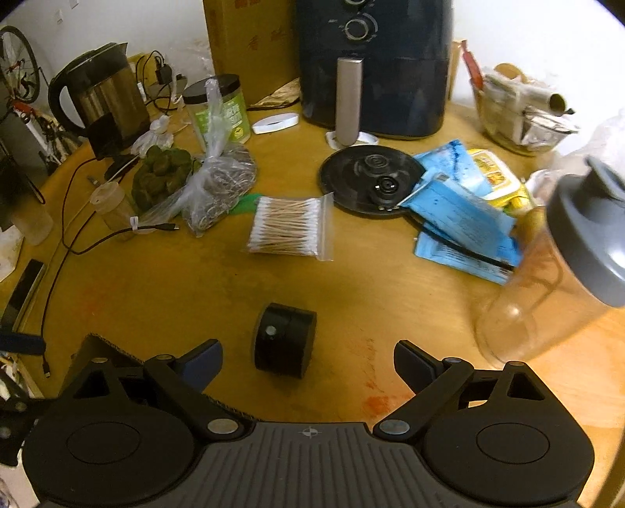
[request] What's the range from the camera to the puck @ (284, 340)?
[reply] 18.8 centimetres
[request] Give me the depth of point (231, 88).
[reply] 31.0 centimetres
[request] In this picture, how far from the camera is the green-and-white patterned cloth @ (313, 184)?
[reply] can't see any green-and-white patterned cloth
